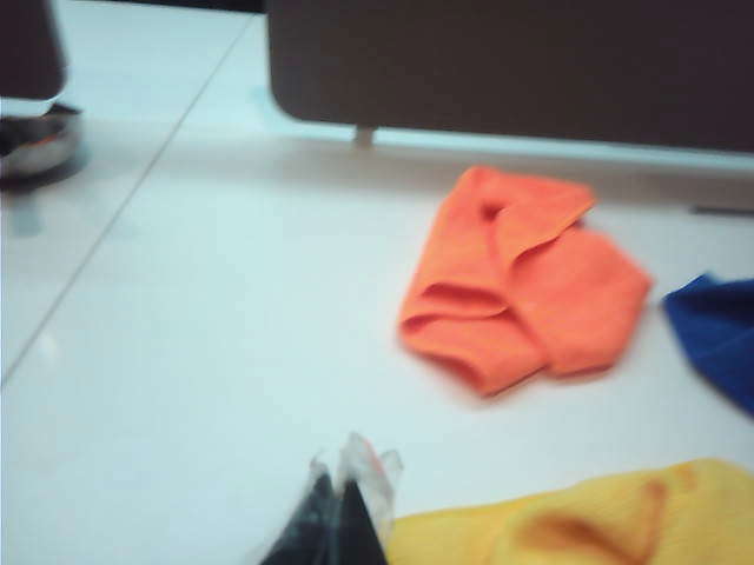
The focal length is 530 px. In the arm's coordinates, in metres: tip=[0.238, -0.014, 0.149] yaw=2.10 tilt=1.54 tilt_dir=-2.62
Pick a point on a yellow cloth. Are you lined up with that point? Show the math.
Yellow cloth: at (589, 525)
Going straight down, the gripper lands: below the picture
Gap right in the picture ≈ 0.092 m
Gap up in the picture ≈ 0.069 m
Picture right, in the arm's axes = (cos(yaw), sin(yaw)) = (cos(2.10), sin(2.10)) = (-0.505, 0.863)
Picture up, in the arm's axes = (-sin(yaw), cos(yaw)) = (-0.863, -0.505)
Move = gap right × picture right + gap up × picture up = 0.092 × (-0.505, 0.863) + 0.069 × (-0.863, -0.505) = (-0.106, 0.045) m
Goal = tip + move = (0.238, -0.014) + (-0.106, 0.045) = (0.132, 0.031) m
Distance to move = √((-0.106)² + 0.045²) = 0.115 m
Lined up (within 0.02 m)? 0.115 ≥ 0.02, so no
